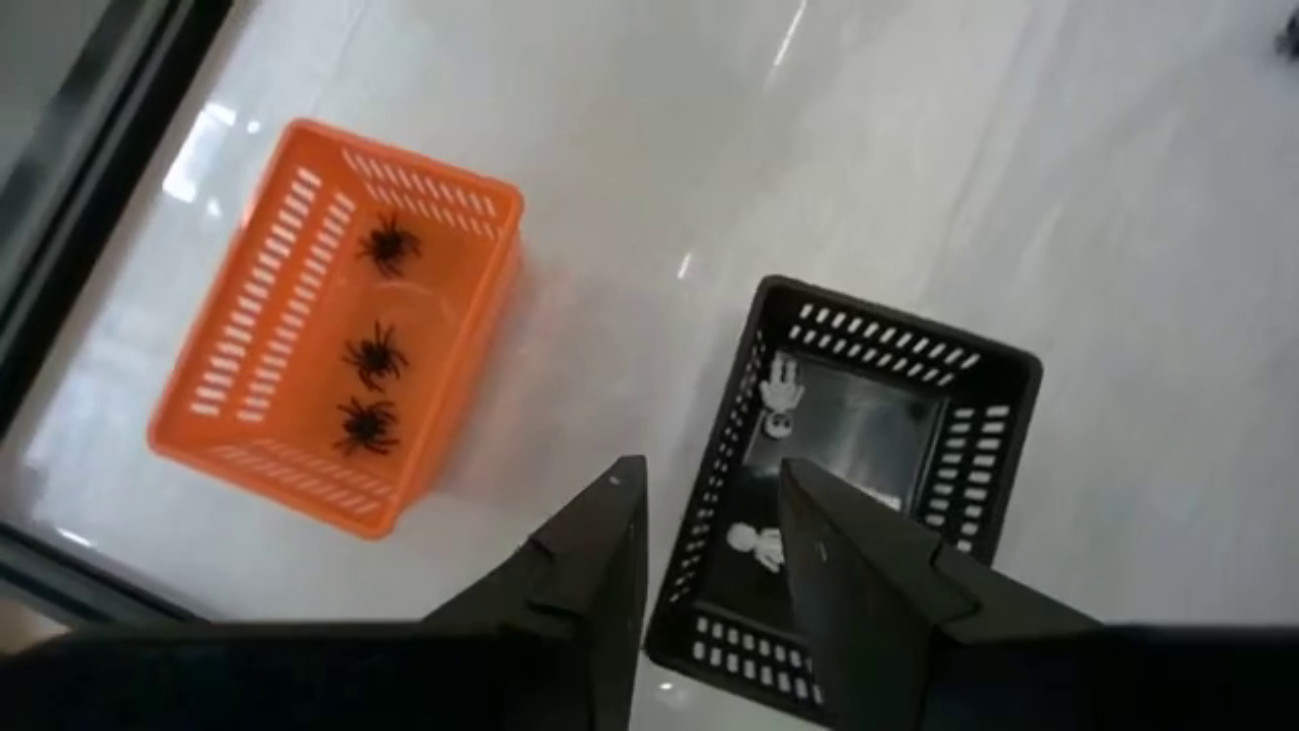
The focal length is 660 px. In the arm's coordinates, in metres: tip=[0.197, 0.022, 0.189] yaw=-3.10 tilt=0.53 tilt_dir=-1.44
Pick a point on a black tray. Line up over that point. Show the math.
Black tray: pixel (971, 439)
Where the gripper would land: (705, 490)
Offset right in the image ≈ 0.110 m
Offset up in the image ≈ 0.019 m
Image right, in the arm's axes = (cos(yaw), sin(yaw)) = (cos(-3.10), sin(-3.10)) = (-0.999, -0.042)
Image up, in the arm's axes = (-sin(yaw), cos(yaw)) = (0.042, -0.999)
Move = offset right · image right + offset up · image up = 0.110 · (-0.999, -0.042) + 0.019 · (0.042, -0.999) = (-0.109, -0.024) m
New position = tip + move = (0.197, 0.022) + (-0.109, -0.024) = (0.088, -0.002) m
Length of the move = √((-0.109)² + (-0.024)²) = 0.112 m
Lined up already (within 0.02 m)? 0.112 ≥ 0.02, so no
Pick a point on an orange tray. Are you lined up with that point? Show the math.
Orange tray: pixel (305, 334)
Where the gripper would land: (705, 490)
Offset right in the image ≈ -0.191 m
Offset up in the image ≈ 0.075 m
Image right, in the arm's axes = (cos(yaw), sin(yaw)) = (cos(-3.10), sin(-3.10)) = (-0.999, -0.042)
Image up, in the arm's axes = (-sin(yaw), cos(yaw)) = (0.042, -0.999)
Move = offset right · image right + offset up · image up = -0.191 · (-0.999, -0.042) + 0.075 · (0.042, -0.999) = (0.194, -0.067) m
New position = tip + move = (0.197, 0.022) + (0.194, -0.067) = (0.391, -0.045) m
Length of the move = √(0.194² + (-0.067)²) = 0.205 m
Lined up (within 0.02 m)? 0.205 ≥ 0.02, so no
